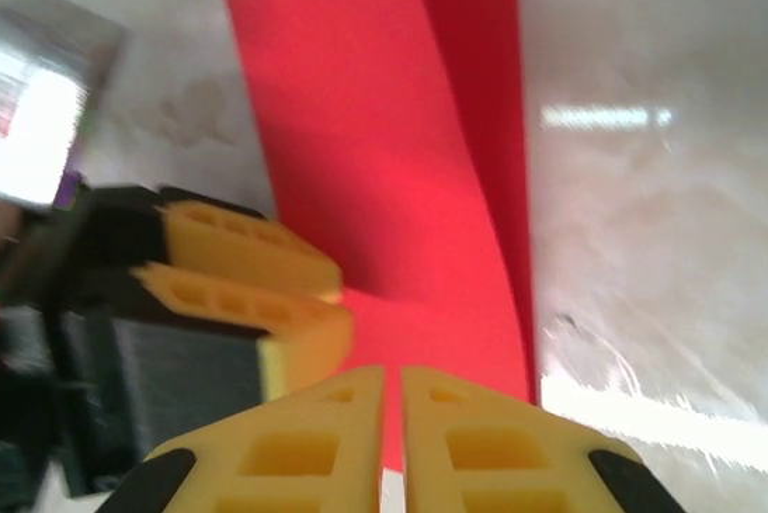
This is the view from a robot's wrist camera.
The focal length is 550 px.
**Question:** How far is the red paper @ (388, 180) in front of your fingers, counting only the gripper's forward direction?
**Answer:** 9.3 cm forward.

